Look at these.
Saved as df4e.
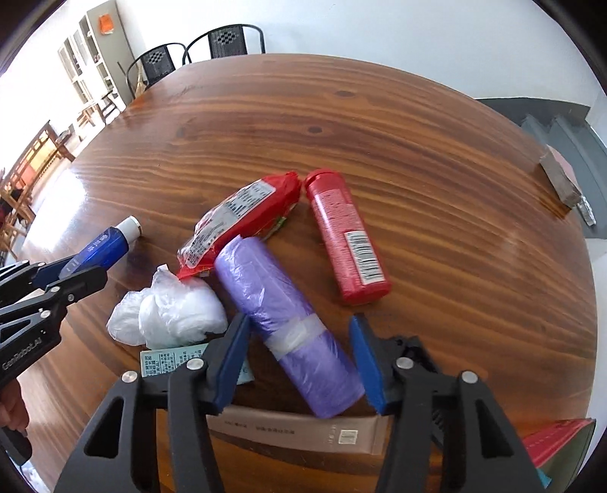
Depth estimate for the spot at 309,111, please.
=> 238 millimetres
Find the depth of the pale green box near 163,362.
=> 105 millimetres
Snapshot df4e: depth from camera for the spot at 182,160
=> 211 millimetres
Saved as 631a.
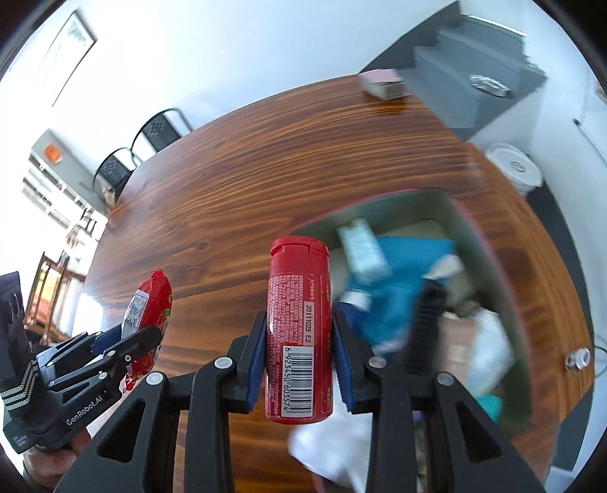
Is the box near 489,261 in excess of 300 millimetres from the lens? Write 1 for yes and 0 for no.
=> 0
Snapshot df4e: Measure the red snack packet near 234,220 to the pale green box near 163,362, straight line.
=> 96 millimetres
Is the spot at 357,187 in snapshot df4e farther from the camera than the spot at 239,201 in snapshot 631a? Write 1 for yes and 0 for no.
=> 0
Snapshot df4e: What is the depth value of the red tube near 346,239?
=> 127 millimetres
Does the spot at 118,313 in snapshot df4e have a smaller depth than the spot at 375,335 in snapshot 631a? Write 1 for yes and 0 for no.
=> 1
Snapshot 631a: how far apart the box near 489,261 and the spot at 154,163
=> 874 millimetres
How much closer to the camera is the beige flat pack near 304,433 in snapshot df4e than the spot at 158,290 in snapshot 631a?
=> 70 millimetres
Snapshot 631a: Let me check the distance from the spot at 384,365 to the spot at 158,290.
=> 179 millimetres
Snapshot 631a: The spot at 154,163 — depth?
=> 633 millimetres
